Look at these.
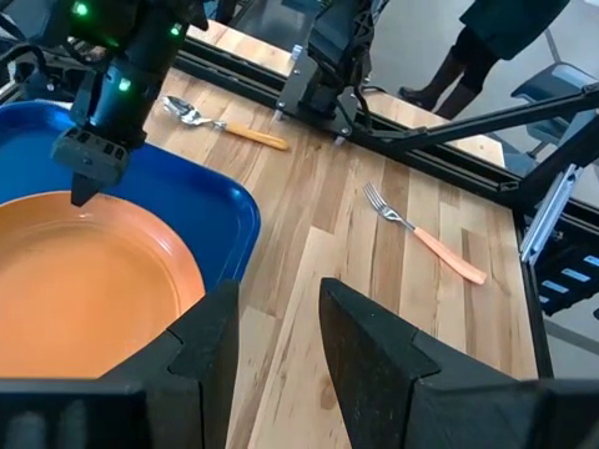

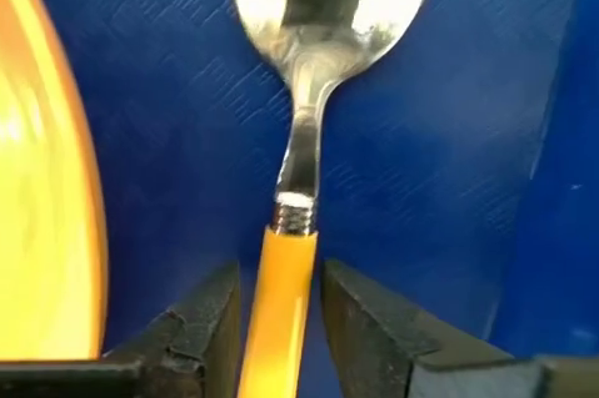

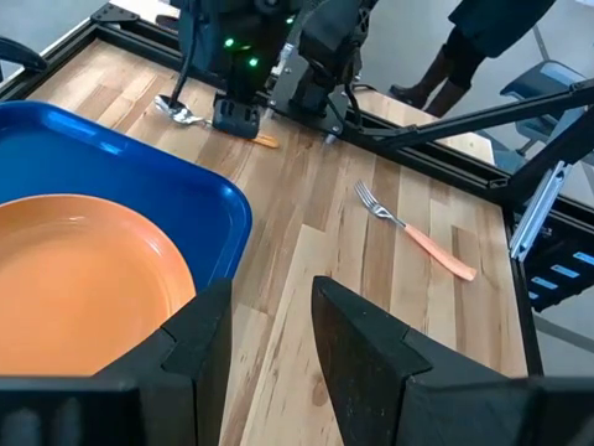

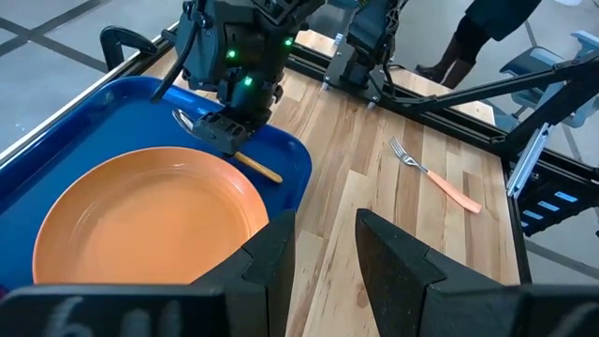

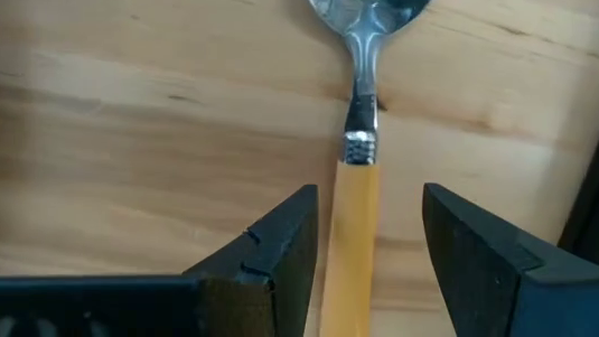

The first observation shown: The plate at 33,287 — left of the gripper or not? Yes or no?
yes

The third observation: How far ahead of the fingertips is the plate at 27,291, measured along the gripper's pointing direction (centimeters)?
24.3

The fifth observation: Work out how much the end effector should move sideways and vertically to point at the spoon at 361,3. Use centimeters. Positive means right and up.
(-0.4, 5.5)

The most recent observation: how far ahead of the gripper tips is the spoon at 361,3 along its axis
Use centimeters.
1.6

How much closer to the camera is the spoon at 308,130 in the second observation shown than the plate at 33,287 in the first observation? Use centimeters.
28.8

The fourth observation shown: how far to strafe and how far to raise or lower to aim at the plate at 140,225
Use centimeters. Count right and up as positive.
(-21.5, -13.9)

